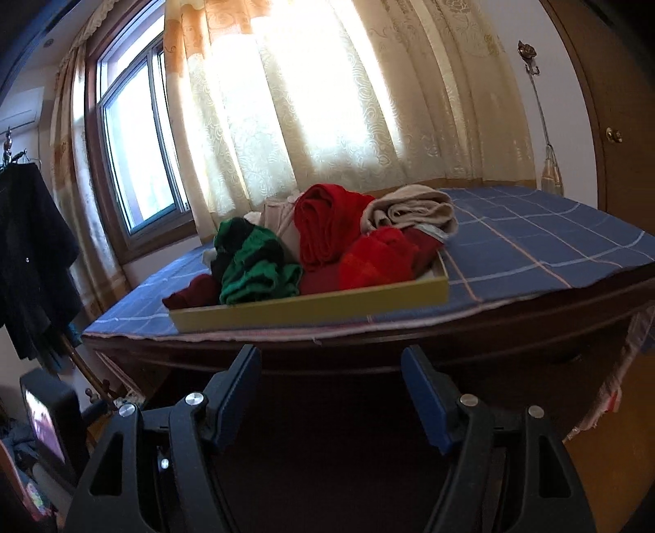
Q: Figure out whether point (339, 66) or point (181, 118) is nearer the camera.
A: Going with point (339, 66).
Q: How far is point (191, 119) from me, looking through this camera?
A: Point (191, 119) sits about 0.635 meters away.
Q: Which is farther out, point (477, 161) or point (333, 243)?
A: Point (477, 161) is the more distant one.
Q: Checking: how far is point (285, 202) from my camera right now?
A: About 0.281 meters.
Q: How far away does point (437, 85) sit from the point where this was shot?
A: I'd estimate 0.472 meters.
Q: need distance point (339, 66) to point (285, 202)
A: 0.543 meters
